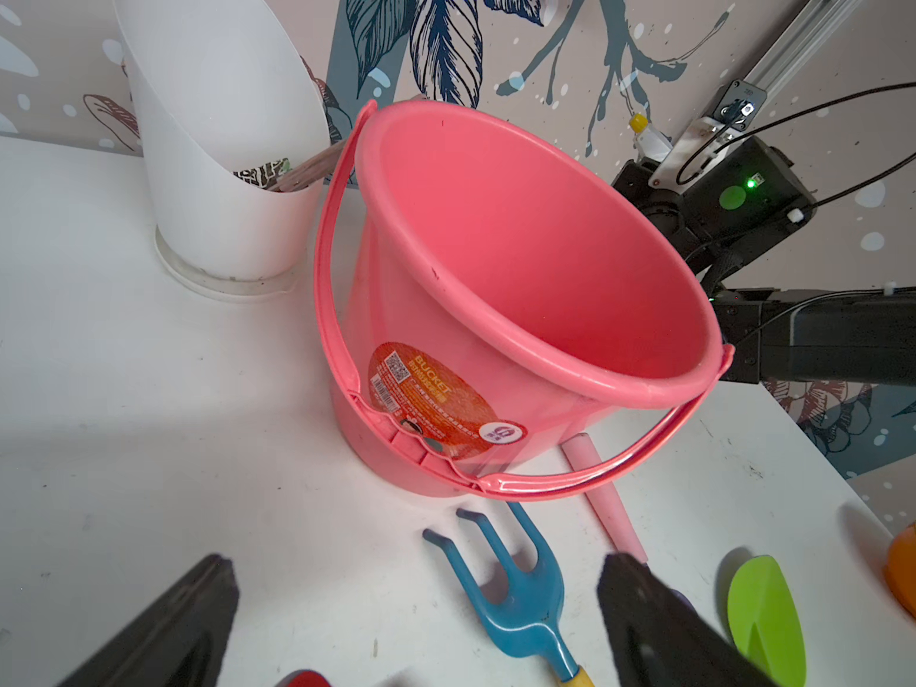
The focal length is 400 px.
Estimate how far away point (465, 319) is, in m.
0.14
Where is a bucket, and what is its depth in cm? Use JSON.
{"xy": [507, 337], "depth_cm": 14.2}
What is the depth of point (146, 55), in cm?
23.2
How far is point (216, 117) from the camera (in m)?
0.30
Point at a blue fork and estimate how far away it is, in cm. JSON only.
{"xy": [518, 621], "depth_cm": 24.0}
